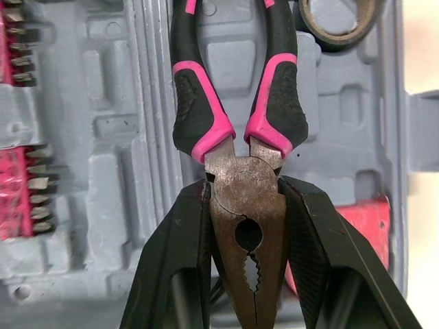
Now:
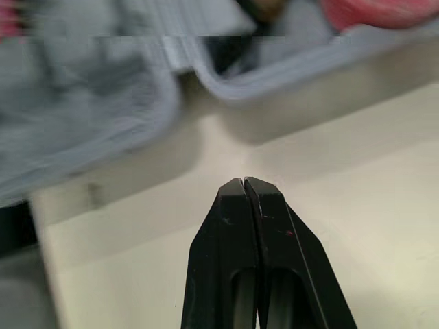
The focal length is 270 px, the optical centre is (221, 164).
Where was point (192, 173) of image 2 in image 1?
out of view
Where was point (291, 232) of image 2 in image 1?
on the gripper
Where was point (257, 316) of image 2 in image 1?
on the gripper
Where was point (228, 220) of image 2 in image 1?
on the gripper
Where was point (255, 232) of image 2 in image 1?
on the gripper
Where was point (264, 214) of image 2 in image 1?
on the gripper
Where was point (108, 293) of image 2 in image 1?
out of view
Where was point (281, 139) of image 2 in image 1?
out of view
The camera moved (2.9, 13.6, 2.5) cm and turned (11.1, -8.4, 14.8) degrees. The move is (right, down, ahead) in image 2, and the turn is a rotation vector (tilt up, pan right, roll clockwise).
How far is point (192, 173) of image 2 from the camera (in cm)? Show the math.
In image 1: out of view, so can't triangulate
Estimated depth: about 11.3 cm
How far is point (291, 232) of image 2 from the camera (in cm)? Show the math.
In image 1: it moves with the camera, so can't triangulate
Estimated depth: about 6.5 cm
